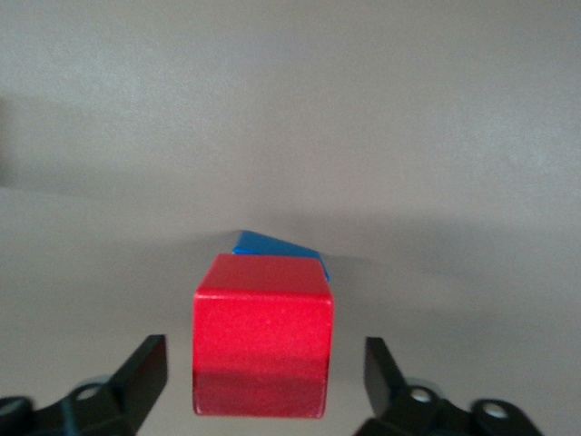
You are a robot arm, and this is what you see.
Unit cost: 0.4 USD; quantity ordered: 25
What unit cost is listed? The listed unit cost is 0.4 USD.
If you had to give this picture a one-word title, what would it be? Blocks
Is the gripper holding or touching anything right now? No, the gripper's jaws are open and don't appear to be holding anything.
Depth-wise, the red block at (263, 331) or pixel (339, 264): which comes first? The red block at (263, 331) is closer to the camera.
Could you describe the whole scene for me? A bright red block sits in front of a blue object that is mostly hidden behind it, on a plain pale grey surface. Two black gripper fingers reach in from the bottom left and bottom right, and soft shadows fall across the background.
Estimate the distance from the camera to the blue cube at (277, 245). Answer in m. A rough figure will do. Maybe 0.21 m.
